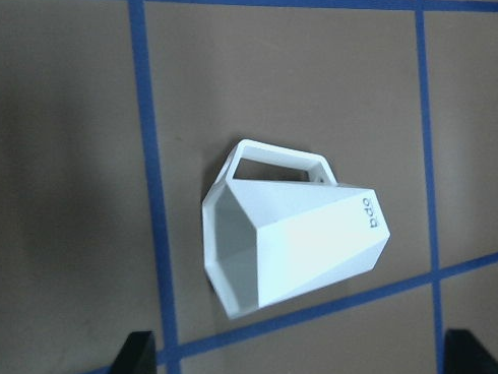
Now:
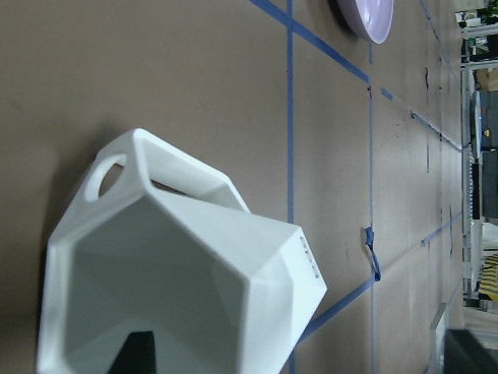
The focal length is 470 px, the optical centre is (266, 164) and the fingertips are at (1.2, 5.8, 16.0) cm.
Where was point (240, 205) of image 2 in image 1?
[327, 177]
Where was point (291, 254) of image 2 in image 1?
[336, 211]
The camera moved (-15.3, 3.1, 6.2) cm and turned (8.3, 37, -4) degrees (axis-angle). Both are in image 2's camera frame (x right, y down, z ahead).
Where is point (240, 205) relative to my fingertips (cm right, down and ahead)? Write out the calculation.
Match in image 1: (327, 177)
Lens distortion: small
With the camera's turn undone = (327, 177) rotated by (-8.3, -37, 4) degrees = (-7, 248)
Disparity in x = -7 − 240 = -247 px
Pixels from centre = -7 − 266 = -273 px
Depth = (focal length × move right − pixels from centre × move ahead) ÷ disparity = (470 × (-15.3) − (-273) × 6.2) ÷ (-247) = (-7191 − (-1692.6)) ÷ (-247) = -5498.4 ÷ (-247) = 22.3 cm
Right of the camera = (x − centre x) × depth ÷ focal length = (240 − 266) × 22.3 ÷ 470 = -1.2 cm
Down from the camera = (y − centre y) × depth ÷ focal length = (205 − 164) × 22.3 ÷ 470 = 1.9 cm
From the fingertips = (right, down, depth) − fingertips = (-1.2, 1.9, 22.3) − (1.2, 5.8, 16.0) = (-2.4, -3.9, 6.3) cm
Would the fingertips close on that exact spot? no
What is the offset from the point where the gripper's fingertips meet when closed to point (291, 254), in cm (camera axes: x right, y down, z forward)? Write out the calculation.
Match in image 1: (336, 211)
Lens distortion: small
With the camera's turn undone = (336, 211) rotated by (-8.3, -37, 4) degrees = (0, 288)
Disparity in x = 0 − 291 = -291 px
Pixels from centre = 0 − 266 = -266 px
Depth = (focal length × move right − pixels from centre × move ahead) ÷ disparity = (470 × (-15.3) − (-266) × 6.2) ÷ (-291) = (-7191 − (-1649.2)) ÷ (-291) = -5541.8 ÷ (-291) = 19.0 cm
Right of the camera = (x − centre x) × depth ÷ focal length = (291 − 266) × 19.0 ÷ 470 = 1.0 cm
Down from the camera = (y − centre y) × depth ÷ focal length = (254 − 164) × 19.0 ÷ 470 = 3.6 cm
From the fingertips = (right, down, depth) − fingertips = (1.0, 3.6, 19.0) − (1.2, 5.8, 16.0) = (-0.2, -2.2, 3.0) cm
Would the fingertips close on that exact spot? no
